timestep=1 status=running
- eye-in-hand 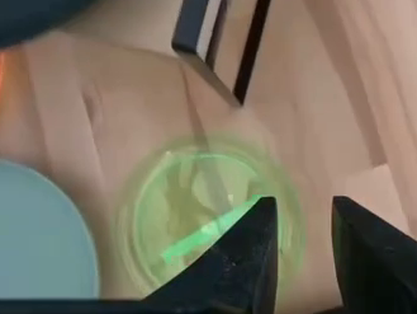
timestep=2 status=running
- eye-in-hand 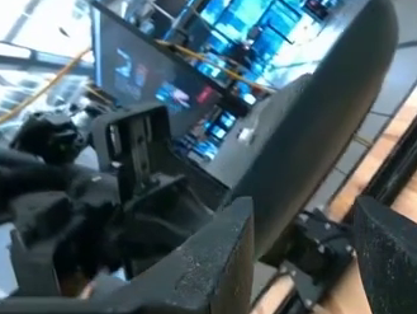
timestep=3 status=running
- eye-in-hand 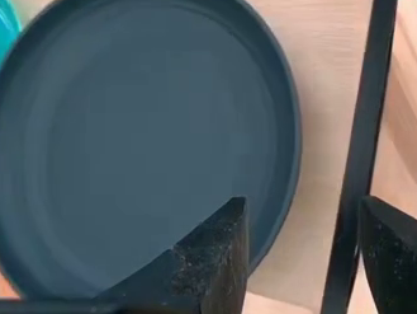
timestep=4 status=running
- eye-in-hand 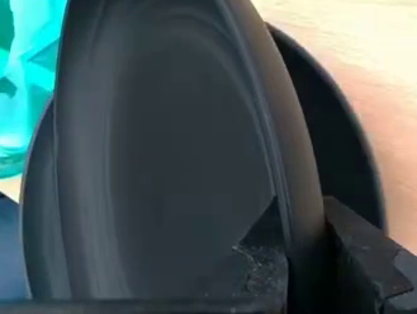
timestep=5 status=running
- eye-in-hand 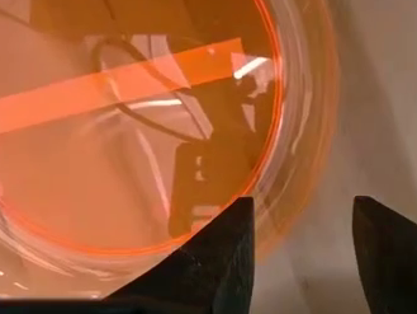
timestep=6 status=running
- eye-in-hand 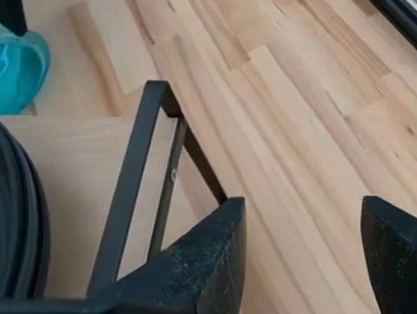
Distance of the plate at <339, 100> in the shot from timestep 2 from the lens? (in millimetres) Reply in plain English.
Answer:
About 142 millimeters.
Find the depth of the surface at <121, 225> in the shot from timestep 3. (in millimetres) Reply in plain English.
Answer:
It's roughly 247 millimeters from the lens.
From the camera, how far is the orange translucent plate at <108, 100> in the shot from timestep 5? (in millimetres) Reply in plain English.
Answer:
I'd estimate 147 millimeters.
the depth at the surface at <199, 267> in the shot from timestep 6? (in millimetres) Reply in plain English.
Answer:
Its depth is about 69 millimeters.
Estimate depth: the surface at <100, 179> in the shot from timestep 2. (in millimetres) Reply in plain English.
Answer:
It's 339 millimeters away.
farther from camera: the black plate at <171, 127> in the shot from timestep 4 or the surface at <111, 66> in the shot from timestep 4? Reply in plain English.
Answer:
The surface at <111, 66> in the shot from timestep 4 is further away.
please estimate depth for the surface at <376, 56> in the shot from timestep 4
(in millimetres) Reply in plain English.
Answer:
I'd estimate 171 millimeters.
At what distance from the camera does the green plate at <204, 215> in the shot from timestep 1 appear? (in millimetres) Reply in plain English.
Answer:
About 352 millimeters.
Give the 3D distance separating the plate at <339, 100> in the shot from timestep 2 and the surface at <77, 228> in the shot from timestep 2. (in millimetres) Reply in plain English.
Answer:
213 millimeters
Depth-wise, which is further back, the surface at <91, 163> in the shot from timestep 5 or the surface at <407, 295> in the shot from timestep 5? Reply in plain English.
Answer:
The surface at <91, 163> in the shot from timestep 5 is farther.
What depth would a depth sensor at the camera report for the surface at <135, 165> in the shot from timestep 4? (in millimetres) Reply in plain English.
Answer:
Close to 201 millimeters.
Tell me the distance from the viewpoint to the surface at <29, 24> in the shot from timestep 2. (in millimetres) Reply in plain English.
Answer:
Close to 4105 millimeters.
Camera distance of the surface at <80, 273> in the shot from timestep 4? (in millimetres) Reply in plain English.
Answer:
Around 224 millimeters.
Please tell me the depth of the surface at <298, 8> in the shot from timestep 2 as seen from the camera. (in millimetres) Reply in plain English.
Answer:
Approximately 4964 millimeters.
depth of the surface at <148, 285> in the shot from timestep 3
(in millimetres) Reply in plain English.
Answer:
Roughly 64 millimeters from the viewpoint.
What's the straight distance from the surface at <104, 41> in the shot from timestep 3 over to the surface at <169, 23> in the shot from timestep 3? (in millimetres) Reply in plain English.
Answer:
The distance is about 44 millimeters.
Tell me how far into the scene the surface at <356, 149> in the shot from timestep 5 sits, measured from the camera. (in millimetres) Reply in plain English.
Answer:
The camera is 134 millimeters from the surface at <356, 149> in the shot from timestep 5.
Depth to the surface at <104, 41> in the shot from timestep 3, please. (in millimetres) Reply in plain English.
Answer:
261 millimeters or so.
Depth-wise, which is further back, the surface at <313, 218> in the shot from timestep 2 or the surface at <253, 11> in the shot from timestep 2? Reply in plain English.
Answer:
My answer is the surface at <253, 11> in the shot from timestep 2.
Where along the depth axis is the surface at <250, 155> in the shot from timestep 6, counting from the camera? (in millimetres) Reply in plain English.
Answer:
Its depth is about 391 millimeters.
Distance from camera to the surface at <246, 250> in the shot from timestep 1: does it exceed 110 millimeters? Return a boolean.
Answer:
false
